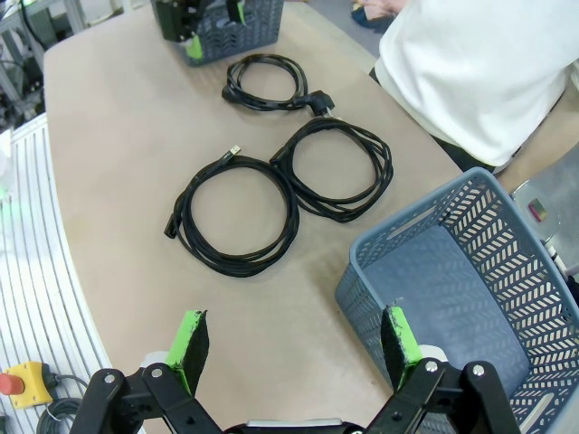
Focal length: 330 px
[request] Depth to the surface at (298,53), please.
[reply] Around 60.4 centimeters.
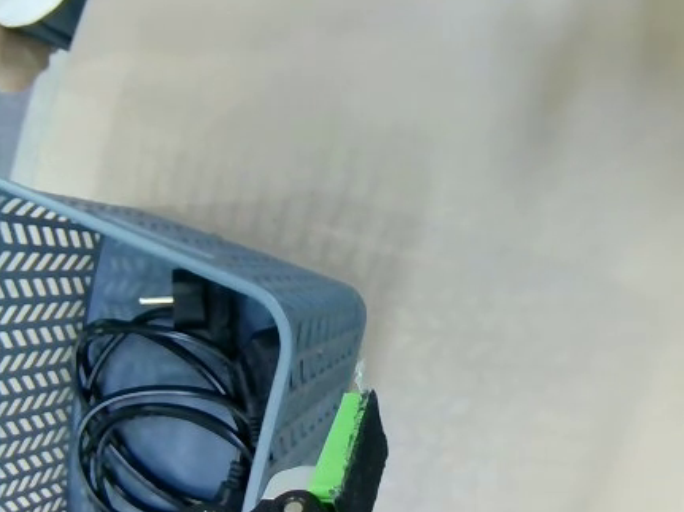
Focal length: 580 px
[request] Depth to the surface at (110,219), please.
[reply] Around 25.7 centimeters.
